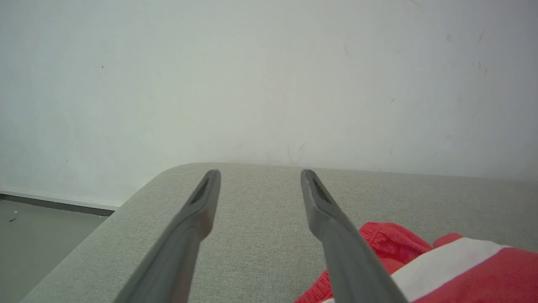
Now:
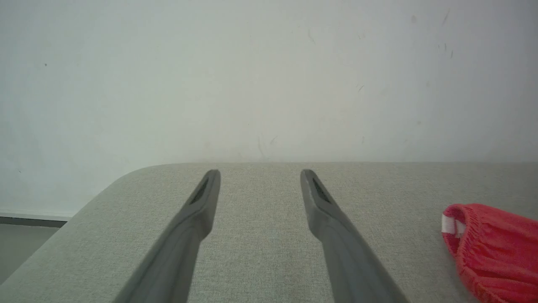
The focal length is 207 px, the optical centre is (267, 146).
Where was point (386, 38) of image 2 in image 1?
[420, 55]
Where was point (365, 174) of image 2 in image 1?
[395, 184]
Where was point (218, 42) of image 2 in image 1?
[259, 53]
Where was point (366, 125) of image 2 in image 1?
[395, 136]
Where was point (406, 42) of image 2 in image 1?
[440, 59]
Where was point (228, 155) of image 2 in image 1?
[258, 158]
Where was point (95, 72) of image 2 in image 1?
[146, 76]
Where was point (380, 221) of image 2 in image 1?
[410, 227]
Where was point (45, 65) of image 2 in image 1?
[103, 67]
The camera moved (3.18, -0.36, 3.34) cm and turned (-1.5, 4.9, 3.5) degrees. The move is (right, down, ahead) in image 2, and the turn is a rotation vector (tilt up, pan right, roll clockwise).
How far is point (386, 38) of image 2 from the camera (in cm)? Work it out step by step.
Match in image 1: (420, 55)
Lens distortion: small
With the camera's turn undone = (420, 55) rotated by (1.5, -4.9, -3.5) degrees = (390, 45)
Shift in y = 45 - 38 = 7 px, too small to triangulate
Depth by eye ≈ 40.7 cm
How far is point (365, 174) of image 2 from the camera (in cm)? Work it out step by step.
Match in image 1: (395, 184)
Lens distortion: small
With the camera's turn undone = (395, 184) rotated by (1.5, -4.9, -3.5) degrees = (373, 170)
Shift in x = 373 - 365 = 8 px, too small to triangulate
Depth by eye ≈ 34.7 cm
